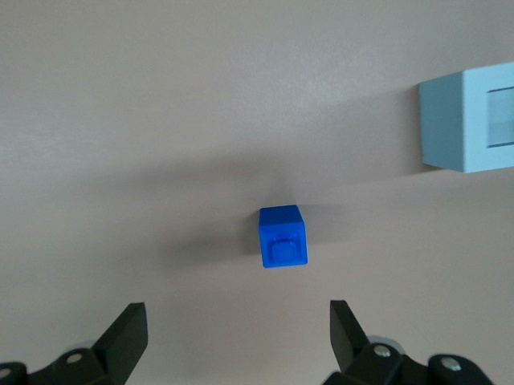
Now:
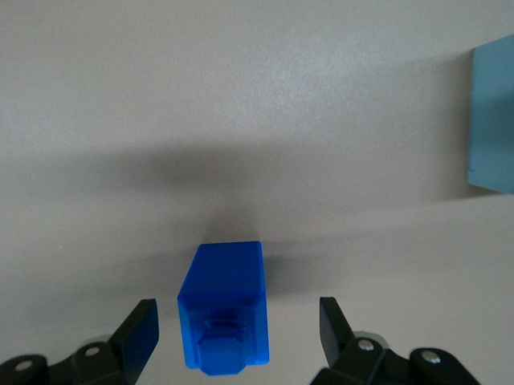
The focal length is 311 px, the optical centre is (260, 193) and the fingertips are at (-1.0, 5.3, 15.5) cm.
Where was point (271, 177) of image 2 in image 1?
[302, 165]
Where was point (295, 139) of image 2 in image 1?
[315, 142]
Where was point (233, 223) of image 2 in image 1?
[280, 194]
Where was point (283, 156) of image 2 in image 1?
[308, 152]
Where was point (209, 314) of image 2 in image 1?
[275, 236]
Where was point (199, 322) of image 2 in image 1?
[270, 239]
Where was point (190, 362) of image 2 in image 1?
[266, 262]
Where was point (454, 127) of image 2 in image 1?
[411, 130]
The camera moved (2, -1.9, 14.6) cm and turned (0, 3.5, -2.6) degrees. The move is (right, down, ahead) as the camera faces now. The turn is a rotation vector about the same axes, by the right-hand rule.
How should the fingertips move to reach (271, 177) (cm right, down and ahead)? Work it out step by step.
In image 1: (302, 165)
Lens distortion: small
Without the rotation = (302, 165) rotated by (0, -3.5, 2.6) degrees = (284, 167)
Shift in x = 284 - 271 = 13 px
Pixels from centre = 284 - 260 = 24 px
Depth = (focal length · move right - pixels from centre · move ahead) / shift = (311 · 2 - 24 · 14.6) / 13 = (622 - 350.4) / 13 = 271.6 / 13 = 20.9 cm
Right of the camera = (x - centre x) · depth / focal length = (271 - 260) · 20.9 / 311 = 0.7 cm
Down from the camera = (y - centre y) · depth / focal length = (177 - 193) · 20.9 / 311 = -1.1 cm
Offset = (right, down, depth) - fingertips = (0.7, -1.1, 20.9) - (-1.0, 5.3, 15.5) = (1.7, -6.4, 5.4) cm
Between the fingers? no
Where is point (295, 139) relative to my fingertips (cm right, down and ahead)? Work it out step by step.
In image 1: (315, 142)
Lens distortion: small
Without the rotation = (315, 142) rotated by (0, -3.5, 2.6) degrees = (298, 145)
Shift in y = 145 - 139 = 6 px, too small to triangulate
Depth ≈ 20.4 cm
Right of the camera = (x - centre x) · depth / focal length = (295 - 260) · 20.4 / 311 = 2.3 cm
Down from the camera = (y - centre y) · depth / focal length = (139 - 193) · 20.4 / 311 = -3.5 cm
Offset = (right, down, depth) - fingertips = (2.3, -3.5, 20.4) - (-1.0, 5.3, 15.5) = (3.3, -8.8, 4.9) cm
Between the fingers? no
